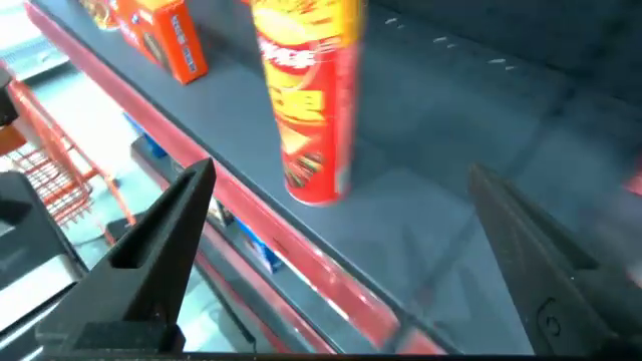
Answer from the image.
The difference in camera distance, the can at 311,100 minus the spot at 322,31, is 4 cm.
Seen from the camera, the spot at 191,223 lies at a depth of 10 cm.
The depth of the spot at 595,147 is 37 cm.
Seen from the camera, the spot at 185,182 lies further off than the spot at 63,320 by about 4 cm.
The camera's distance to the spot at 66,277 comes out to 39 cm.
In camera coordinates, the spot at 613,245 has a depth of 30 cm.
